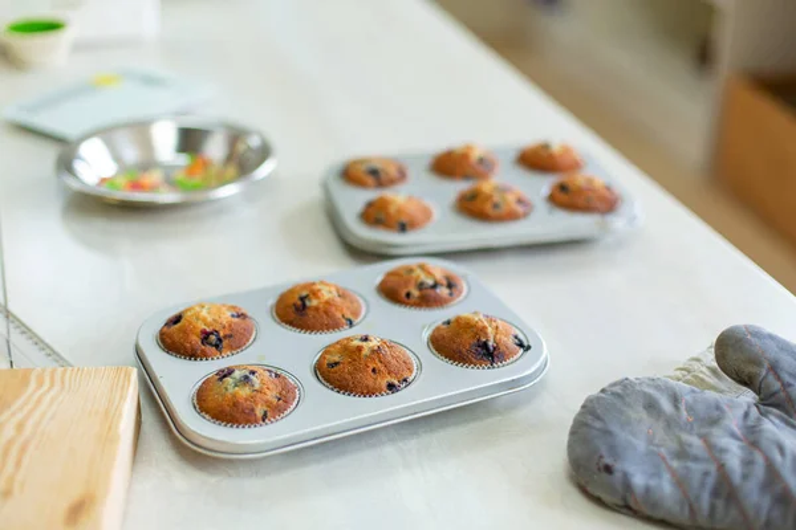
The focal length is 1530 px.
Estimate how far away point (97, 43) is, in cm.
176.5
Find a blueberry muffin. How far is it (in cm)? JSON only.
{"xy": [246, 395], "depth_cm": 99.5}
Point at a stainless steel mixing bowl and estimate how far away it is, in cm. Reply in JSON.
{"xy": [163, 157], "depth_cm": 145.3}
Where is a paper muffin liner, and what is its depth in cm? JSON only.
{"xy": [251, 424], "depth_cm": 98.2}
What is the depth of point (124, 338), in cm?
113.2
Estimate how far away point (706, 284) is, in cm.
119.2
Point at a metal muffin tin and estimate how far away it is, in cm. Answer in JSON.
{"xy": [303, 357], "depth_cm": 105.4}
